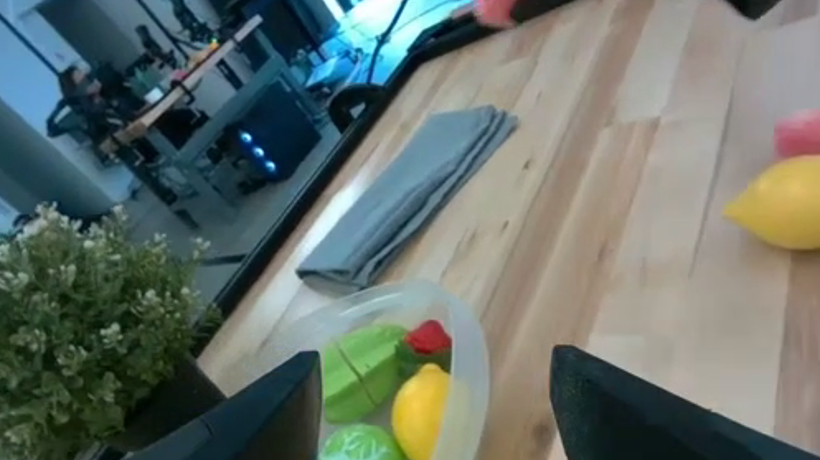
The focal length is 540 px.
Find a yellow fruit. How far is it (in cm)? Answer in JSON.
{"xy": [812, 198], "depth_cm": 23.7}
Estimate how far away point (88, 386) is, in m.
0.311
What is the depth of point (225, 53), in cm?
365.2
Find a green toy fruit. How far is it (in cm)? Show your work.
Pixel: (362, 366)
Endpoints: (364, 327), (364, 414)
Span in pixels = 414 - 327 = 87 px
Actual span: about 5.4 cm
Depth = focal length * actual span / span in pixels = 540 * 5.4 / 87 = 33.5 cm
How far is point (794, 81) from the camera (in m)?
0.342
